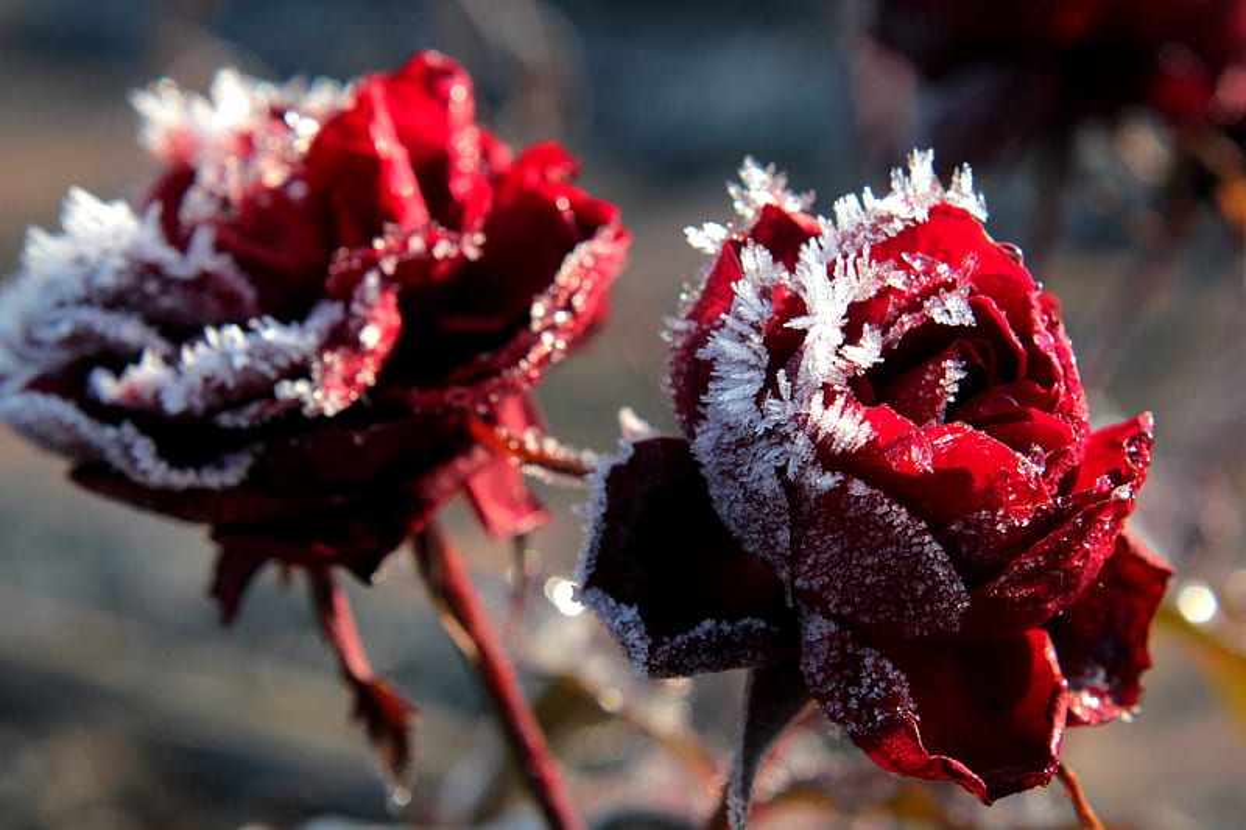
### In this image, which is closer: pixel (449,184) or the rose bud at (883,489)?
The rose bud at (883,489) is closer.

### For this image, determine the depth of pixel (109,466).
I'd estimate 0.214m.

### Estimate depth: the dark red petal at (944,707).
0.180m or so.

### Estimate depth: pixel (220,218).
Around 0.220m.

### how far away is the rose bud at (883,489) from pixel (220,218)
0.091m

